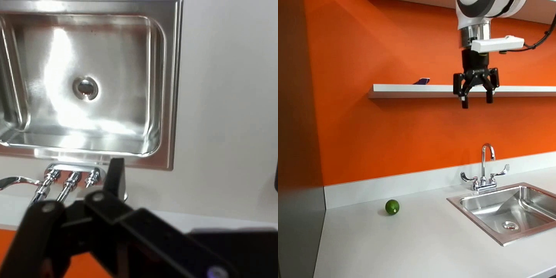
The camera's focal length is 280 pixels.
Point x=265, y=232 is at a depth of 9.2 centimetres.
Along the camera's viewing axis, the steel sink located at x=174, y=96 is 57.9 centimetres out.
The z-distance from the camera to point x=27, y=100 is 76.0 centimetres.
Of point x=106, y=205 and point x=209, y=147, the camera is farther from point x=209, y=147.
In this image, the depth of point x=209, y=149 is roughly 62.4 centimetres.
